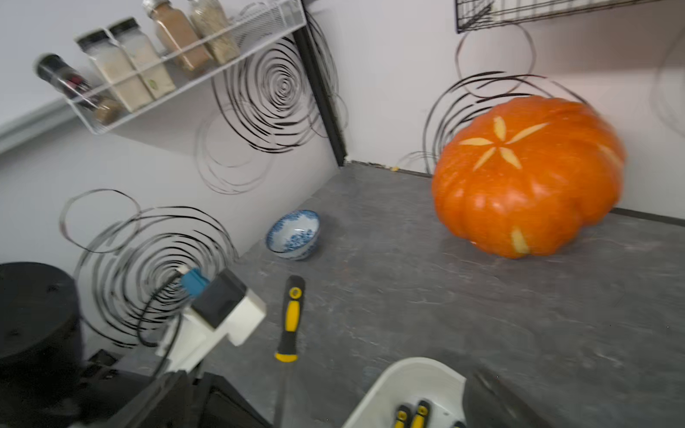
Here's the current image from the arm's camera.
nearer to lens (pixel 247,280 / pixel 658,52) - pixel 658,52
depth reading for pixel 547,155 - 36 cm
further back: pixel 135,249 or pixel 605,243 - pixel 135,249
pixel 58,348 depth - 14 cm
